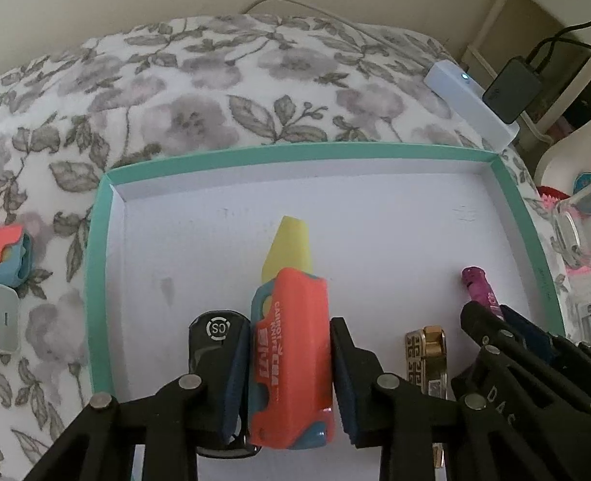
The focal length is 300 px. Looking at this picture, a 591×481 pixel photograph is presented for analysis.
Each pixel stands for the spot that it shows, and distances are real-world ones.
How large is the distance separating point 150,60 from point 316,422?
0.316m

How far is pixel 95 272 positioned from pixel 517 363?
0.204 m

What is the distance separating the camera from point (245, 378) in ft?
0.341

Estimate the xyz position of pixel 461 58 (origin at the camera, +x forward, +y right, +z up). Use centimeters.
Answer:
(40.2, 30.3, 33.0)

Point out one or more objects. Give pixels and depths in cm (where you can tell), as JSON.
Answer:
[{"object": "gold lighter", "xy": [426, 349], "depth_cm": 13.6}, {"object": "floral blanket", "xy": [190, 78], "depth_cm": 22.1}, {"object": "orange carrot knife toy", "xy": [291, 353], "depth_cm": 9.8}, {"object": "black key fob", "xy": [216, 344]}]

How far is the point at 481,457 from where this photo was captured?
0.046m

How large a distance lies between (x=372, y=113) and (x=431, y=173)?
73mm

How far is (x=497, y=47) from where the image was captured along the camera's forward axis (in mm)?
351

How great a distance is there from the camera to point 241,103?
21.4 centimetres

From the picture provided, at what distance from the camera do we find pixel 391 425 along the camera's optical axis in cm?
6.4

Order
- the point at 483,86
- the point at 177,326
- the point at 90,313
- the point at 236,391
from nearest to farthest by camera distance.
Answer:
1. the point at 236,391
2. the point at 90,313
3. the point at 177,326
4. the point at 483,86

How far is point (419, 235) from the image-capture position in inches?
7.39

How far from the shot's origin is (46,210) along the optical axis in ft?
0.511

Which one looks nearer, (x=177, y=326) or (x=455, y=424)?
(x=455, y=424)

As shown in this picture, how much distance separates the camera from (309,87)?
0.769ft

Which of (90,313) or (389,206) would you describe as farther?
(389,206)

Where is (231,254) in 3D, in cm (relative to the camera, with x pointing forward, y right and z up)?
(16.3, -3.5, -0.8)

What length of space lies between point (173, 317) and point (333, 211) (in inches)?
4.45
